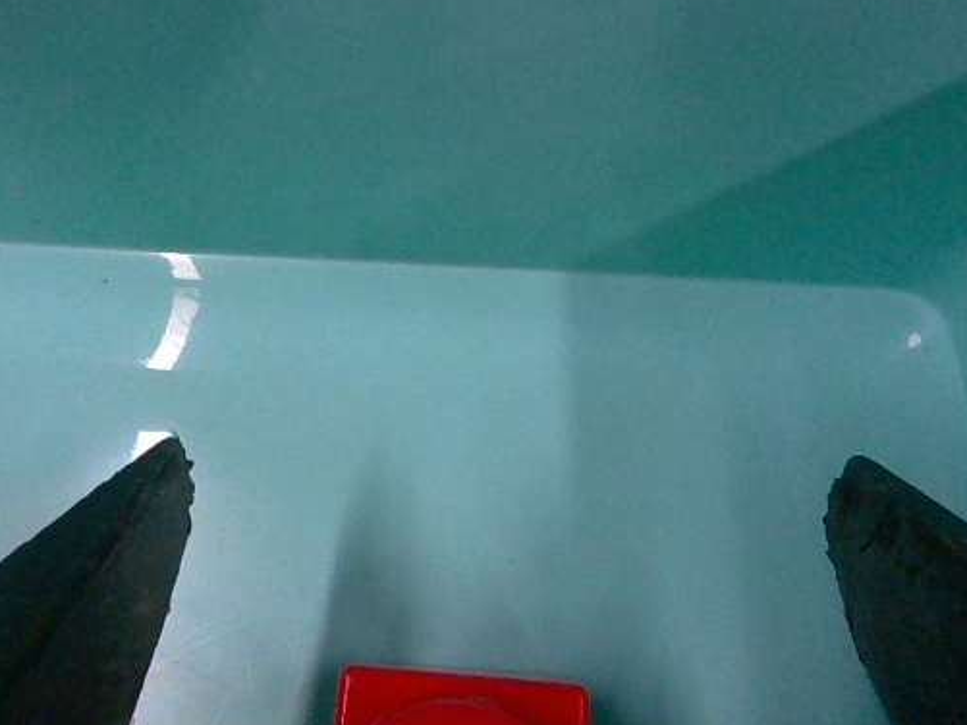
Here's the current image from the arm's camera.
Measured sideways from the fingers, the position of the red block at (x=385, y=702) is 1.7 cm to the left.
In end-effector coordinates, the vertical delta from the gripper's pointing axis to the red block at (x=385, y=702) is 4.1 cm down.
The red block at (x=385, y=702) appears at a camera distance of 11.6 cm.
